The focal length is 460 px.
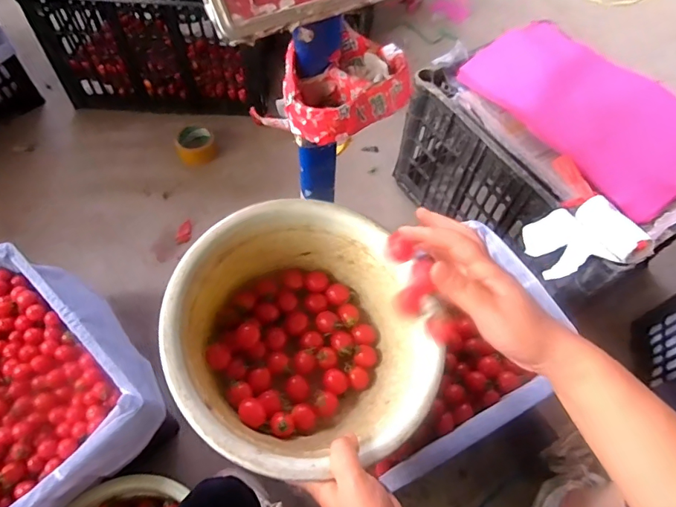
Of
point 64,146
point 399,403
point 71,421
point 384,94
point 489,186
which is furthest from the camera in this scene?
point 64,146

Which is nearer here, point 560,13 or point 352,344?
point 352,344

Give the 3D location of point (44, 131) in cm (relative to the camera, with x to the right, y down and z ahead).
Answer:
(-67.0, -27.8, 105.1)

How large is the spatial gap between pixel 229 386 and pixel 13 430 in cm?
35.8

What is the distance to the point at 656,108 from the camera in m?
0.70

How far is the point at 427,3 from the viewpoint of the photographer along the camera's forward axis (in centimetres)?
133.9

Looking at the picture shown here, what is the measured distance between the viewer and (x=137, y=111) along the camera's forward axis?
1.12 m

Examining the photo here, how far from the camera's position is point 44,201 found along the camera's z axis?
3.293ft

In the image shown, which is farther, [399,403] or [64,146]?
[64,146]

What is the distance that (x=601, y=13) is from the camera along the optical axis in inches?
53.31

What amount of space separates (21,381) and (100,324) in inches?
4.71

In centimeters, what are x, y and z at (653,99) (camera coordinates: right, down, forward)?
(48.7, -23.8, 71.1)

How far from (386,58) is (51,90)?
96.2cm

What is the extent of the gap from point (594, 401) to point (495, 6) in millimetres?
1321

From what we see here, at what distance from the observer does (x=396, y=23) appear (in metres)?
1.32

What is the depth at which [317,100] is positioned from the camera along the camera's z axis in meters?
0.55

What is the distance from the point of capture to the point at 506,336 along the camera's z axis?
325 millimetres

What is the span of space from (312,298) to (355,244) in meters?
0.08

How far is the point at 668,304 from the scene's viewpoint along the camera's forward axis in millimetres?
830

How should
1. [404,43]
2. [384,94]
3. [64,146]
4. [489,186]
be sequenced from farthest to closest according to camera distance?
1. [404,43]
2. [64,146]
3. [489,186]
4. [384,94]

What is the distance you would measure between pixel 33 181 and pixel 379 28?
957 millimetres

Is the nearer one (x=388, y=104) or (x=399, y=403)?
(x=399, y=403)

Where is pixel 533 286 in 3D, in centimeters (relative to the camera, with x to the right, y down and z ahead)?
(25.9, 4.4, 60.8)
